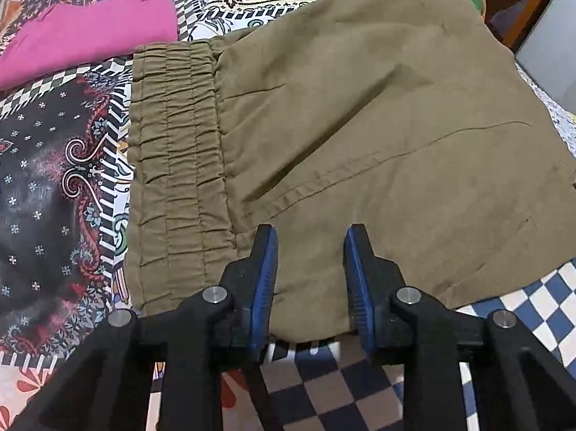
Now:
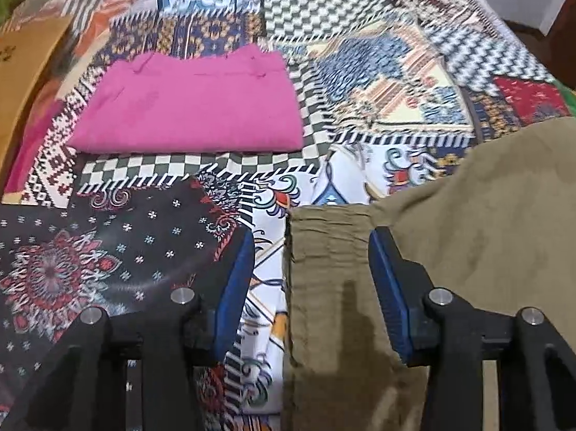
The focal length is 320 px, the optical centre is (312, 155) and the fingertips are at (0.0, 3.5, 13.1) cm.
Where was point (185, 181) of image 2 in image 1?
[73, 80]
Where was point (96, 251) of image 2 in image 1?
out of view
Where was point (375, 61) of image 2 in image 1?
out of view
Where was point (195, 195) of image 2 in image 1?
[80, 87]
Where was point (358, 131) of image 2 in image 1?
[220, 10]
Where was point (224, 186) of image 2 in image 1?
[106, 80]
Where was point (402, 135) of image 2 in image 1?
[263, 9]
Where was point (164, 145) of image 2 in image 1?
[59, 63]
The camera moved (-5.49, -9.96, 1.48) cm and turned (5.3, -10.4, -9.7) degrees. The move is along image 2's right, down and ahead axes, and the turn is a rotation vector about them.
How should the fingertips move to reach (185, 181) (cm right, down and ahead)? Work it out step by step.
In image 1: (73, 80)
Lens distortion: too large to triangulate
Estimated depth ≈ 25.0 cm
Right of the camera ≈ -10.5 cm
Down from the camera ≈ 2.2 cm
Offset = (right, down, depth) − fingertips = (-10.5, 2.2, 25.0) − (0.0, 3.5, 13.1) = (-10.5, -1.3, 11.9) cm
Between the fingers? no
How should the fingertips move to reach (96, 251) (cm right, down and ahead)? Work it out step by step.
In image 1: out of view, so can't triangulate
Estimated depth ≈ 17.5 cm
Right of the camera ≈ -14.7 cm
Down from the camera ≈ 6.6 cm
Offset = (right, down, depth) − fingertips = (-14.7, 6.6, 17.5) − (0.0, 3.5, 13.1) = (-14.7, 3.1, 4.4) cm
Between the fingers? no
